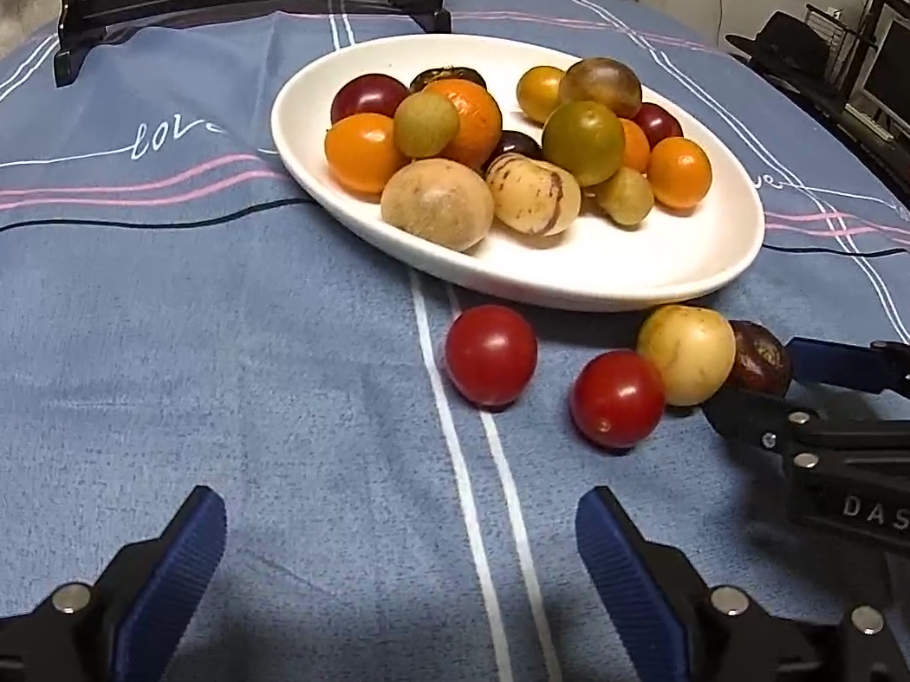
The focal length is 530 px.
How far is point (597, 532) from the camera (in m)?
0.102
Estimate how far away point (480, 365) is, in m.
0.163
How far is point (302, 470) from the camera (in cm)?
15.4
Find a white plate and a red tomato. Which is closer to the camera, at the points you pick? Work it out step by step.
White plate: at (598, 266), depth ≈ 21.8 cm
Red tomato: at (492, 344), depth ≈ 16.3 cm
Depths: 16.3 < 21.8
Answer: red tomato
